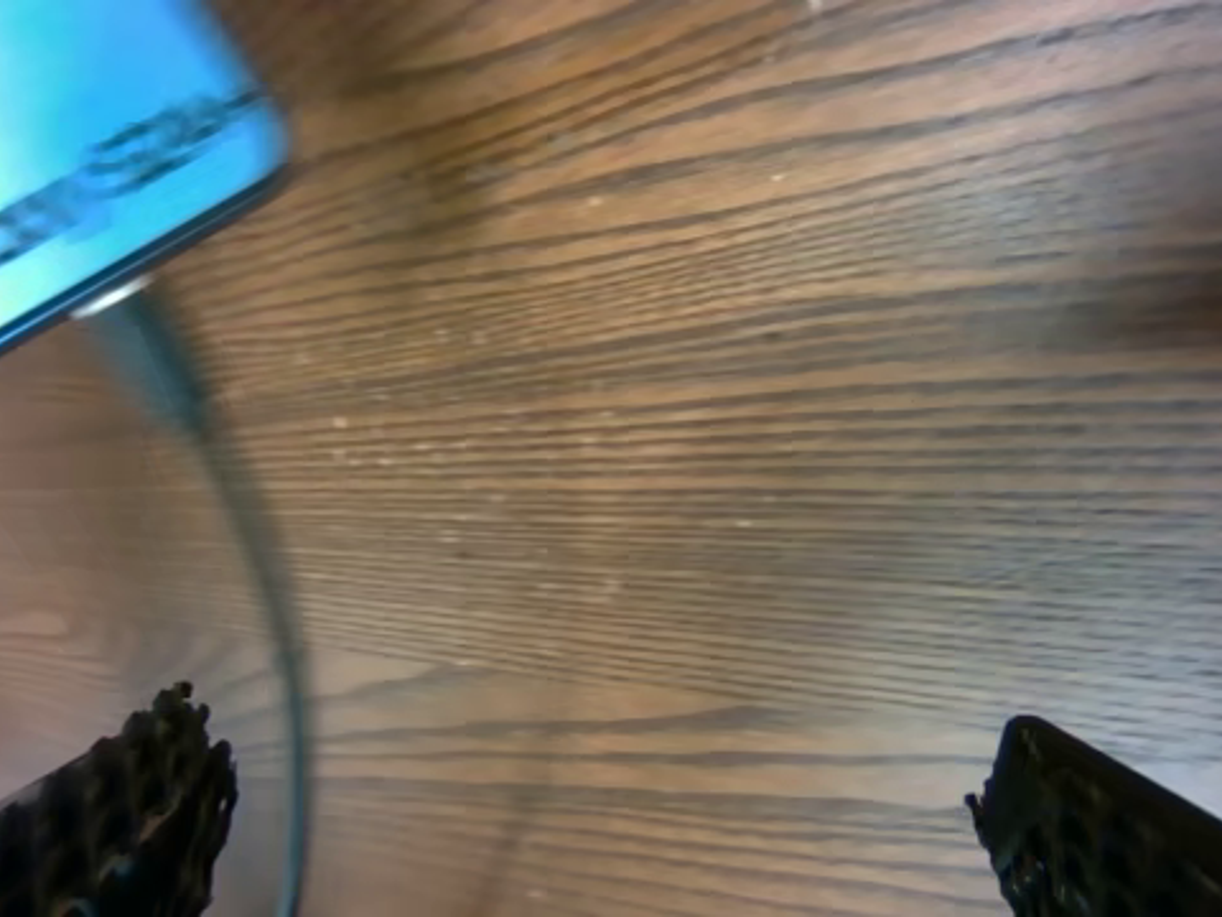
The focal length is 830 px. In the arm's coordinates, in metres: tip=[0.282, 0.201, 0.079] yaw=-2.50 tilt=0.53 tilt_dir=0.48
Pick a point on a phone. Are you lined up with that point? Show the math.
Phone: at (54, 136)
Going straight down, the gripper lands at: (844, 498)
Error right in the picture ≈ -0.105 m
Error up in the picture ≈ 0.068 m
Picture right, in the arm's axes = (cos(yaw), sin(yaw)) = (cos(-2.50), sin(-2.50)) = (-0.801, -0.598)
Picture up, in the arm's axes = (-sin(yaw), cos(yaw)) = (0.598, -0.801)
Move = error right × picture right + error up × picture up = -0.105 × (-0.801, -0.598) + 0.068 × (0.598, -0.801) = (0.125, 0.008) m
New position = tip + move = (0.282, 0.201) + (0.125, 0.008) = (0.407, 0.209) m
Length of the move = √(0.125² + 0.008²) = 0.125 m
Lined up (within 0.02 m)? 0.125 ≥ 0.02, so no
